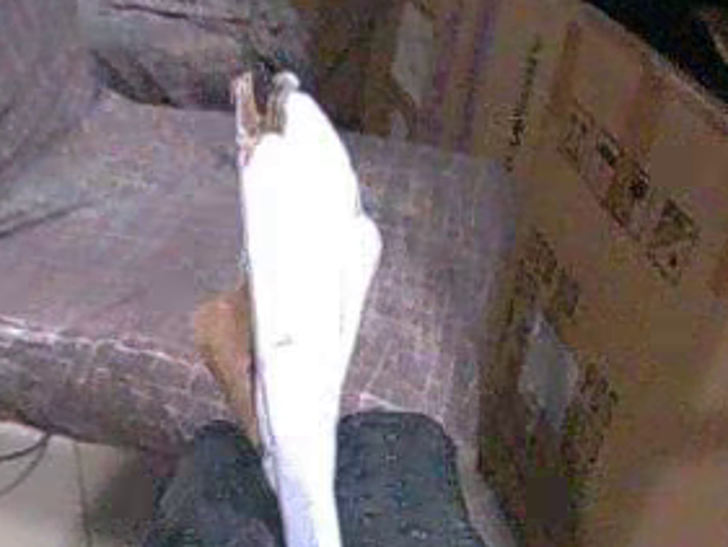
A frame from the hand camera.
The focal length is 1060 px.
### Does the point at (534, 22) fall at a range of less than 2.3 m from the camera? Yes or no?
yes

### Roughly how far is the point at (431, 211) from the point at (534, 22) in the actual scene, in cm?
approximately 36.2 cm

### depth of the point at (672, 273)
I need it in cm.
approximately 89.9 cm

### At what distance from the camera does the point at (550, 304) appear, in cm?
approximately 109.5 cm

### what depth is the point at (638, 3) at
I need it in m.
approximately 1.005 m

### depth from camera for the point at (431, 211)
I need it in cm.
approximately 86.7 cm

